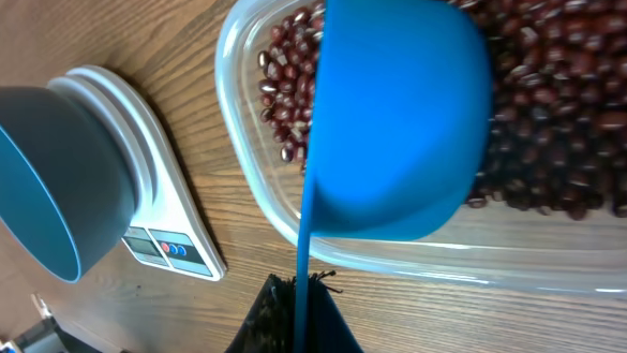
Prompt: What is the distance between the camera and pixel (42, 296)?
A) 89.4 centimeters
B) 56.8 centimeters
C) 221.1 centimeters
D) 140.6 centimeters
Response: A) 89.4 centimeters

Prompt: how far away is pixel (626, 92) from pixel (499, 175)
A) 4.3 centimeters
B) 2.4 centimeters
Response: A) 4.3 centimeters

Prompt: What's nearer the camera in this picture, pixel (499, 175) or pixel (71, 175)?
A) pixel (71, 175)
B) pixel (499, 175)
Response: B) pixel (499, 175)

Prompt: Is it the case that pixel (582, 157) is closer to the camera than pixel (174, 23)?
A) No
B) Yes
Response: B) Yes

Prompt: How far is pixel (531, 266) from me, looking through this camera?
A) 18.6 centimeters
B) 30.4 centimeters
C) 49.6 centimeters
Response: A) 18.6 centimeters

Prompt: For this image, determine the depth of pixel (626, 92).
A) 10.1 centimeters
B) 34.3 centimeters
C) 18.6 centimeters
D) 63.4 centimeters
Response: A) 10.1 centimeters

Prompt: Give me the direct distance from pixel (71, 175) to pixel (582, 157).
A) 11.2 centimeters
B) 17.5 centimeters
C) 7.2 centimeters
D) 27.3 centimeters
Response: D) 27.3 centimeters

